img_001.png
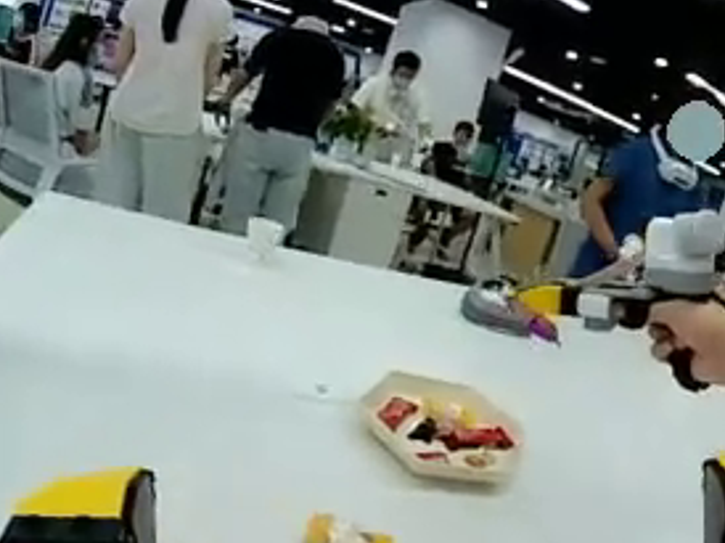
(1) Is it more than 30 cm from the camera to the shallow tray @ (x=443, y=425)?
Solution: yes
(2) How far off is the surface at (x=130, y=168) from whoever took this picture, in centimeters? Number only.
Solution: 193.2
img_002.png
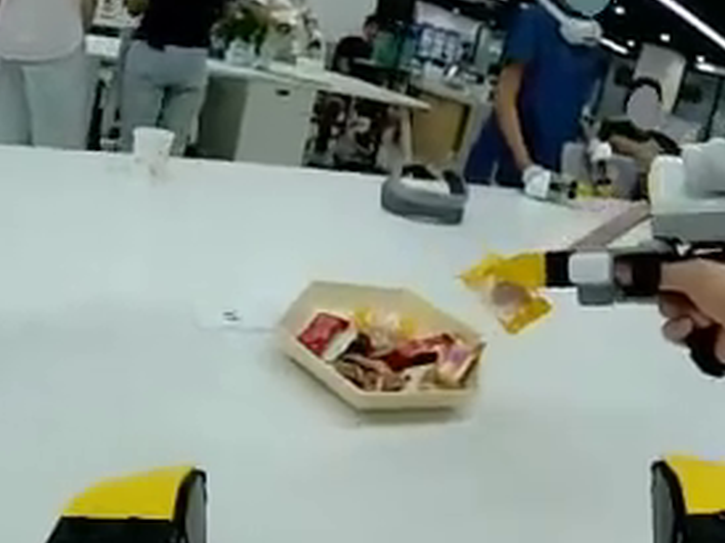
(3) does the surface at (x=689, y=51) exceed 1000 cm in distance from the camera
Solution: no
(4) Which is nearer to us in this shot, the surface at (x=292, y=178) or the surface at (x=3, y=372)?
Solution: surface at (x=3, y=372)
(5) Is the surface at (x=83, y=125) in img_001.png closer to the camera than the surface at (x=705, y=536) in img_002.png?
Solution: no
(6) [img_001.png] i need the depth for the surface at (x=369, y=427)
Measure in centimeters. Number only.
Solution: 64.3
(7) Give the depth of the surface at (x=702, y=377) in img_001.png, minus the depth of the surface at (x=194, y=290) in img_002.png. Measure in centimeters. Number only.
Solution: -18.2
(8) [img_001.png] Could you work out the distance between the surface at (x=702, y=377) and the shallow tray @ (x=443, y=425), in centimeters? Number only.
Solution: 32.3
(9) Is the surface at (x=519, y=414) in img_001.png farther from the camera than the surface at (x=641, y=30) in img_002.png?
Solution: no
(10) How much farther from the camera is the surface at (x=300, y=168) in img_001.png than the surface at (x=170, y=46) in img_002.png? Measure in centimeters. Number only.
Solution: 48.7
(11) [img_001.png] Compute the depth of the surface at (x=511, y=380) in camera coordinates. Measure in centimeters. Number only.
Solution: 90.4
